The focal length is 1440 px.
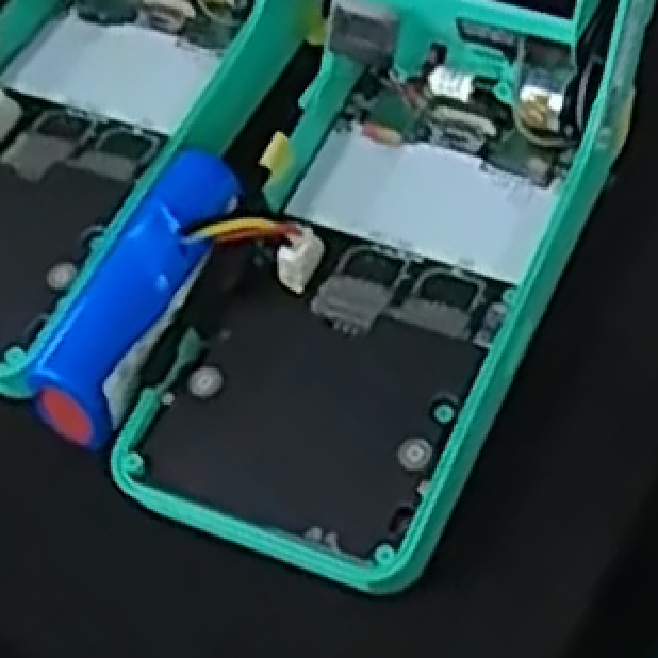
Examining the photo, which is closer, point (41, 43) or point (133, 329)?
point (133, 329)

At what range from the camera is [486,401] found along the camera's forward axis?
1.058ft

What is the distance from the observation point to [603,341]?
1.132 ft

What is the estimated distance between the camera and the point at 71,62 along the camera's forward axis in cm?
41.3

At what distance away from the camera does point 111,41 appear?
41.1 centimetres

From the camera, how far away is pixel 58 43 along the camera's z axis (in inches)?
16.43

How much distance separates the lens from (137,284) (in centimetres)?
33.7

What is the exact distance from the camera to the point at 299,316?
35.0cm

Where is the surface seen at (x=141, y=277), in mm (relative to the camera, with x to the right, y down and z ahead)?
(-43, -12, 337)

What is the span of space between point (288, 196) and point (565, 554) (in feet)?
0.368

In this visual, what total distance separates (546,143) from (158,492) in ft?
0.413

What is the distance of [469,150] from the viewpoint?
36.9 cm

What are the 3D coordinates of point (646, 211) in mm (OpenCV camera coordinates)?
(81, -29, 361)

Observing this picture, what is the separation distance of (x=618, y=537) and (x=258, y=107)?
154 millimetres

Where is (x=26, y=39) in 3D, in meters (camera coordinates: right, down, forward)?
(-0.086, -0.082, 0.415)

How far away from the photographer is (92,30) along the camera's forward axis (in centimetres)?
41.5

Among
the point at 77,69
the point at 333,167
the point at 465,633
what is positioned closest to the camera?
the point at 465,633

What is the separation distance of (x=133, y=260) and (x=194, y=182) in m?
0.027

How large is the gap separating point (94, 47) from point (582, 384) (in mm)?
172

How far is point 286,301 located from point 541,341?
0.205 ft

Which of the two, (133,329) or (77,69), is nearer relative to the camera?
(133,329)

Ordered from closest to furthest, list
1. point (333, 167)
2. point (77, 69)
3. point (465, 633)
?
point (465, 633), point (333, 167), point (77, 69)

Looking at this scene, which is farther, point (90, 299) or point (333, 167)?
point (333, 167)
